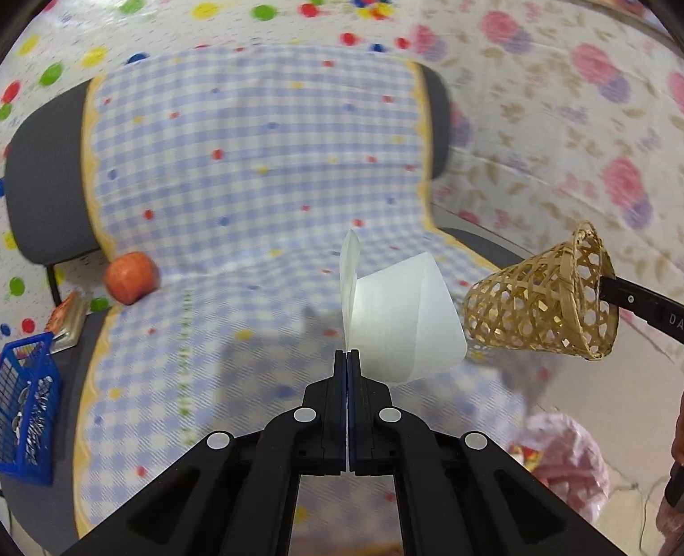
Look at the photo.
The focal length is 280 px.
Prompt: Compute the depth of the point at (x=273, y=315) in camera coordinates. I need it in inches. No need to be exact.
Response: About 11 inches.

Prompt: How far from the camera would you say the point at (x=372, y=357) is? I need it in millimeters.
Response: That's 128 millimeters.

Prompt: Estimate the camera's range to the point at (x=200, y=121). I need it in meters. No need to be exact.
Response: Roughly 0.29 meters from the viewpoint.

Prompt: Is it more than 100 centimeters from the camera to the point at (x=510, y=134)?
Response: no

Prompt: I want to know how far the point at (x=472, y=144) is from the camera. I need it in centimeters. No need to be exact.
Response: Roughly 61 centimeters.

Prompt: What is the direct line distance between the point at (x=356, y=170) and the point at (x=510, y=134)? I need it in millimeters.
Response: approx 429 millimeters

